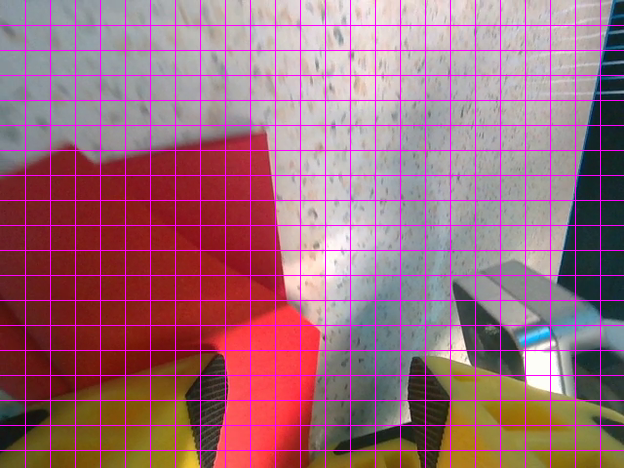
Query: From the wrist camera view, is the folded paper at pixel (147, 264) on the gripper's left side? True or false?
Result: true
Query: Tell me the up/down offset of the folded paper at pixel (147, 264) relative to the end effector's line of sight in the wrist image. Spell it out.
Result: up: three centimetres
